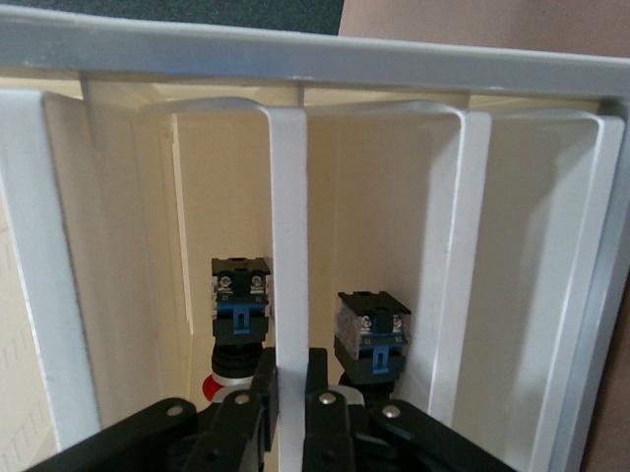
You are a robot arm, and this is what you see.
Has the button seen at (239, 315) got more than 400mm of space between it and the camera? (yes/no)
No
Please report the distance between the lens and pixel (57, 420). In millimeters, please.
111
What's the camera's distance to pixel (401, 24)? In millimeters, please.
362
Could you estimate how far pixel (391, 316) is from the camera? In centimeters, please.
18.9
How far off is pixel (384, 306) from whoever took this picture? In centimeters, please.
19.4
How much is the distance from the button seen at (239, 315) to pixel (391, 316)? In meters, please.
0.076
